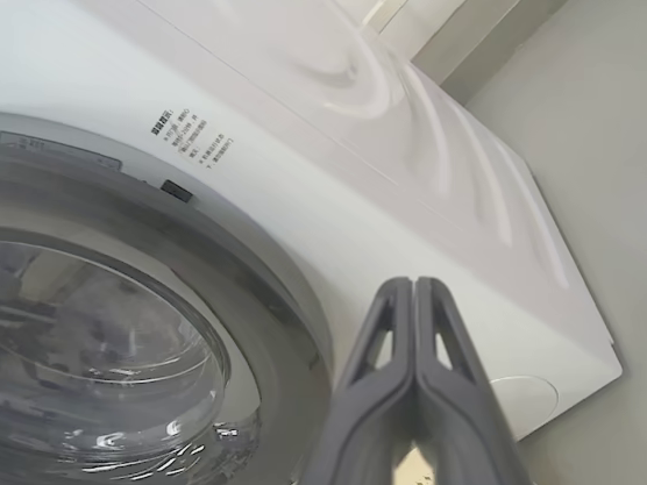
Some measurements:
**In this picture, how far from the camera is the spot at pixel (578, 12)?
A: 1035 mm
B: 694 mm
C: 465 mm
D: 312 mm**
A

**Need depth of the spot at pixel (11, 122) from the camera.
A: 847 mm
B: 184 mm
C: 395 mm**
C

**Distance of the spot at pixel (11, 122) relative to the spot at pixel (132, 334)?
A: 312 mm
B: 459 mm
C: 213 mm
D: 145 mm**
C

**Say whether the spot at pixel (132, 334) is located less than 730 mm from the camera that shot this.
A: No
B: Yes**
B

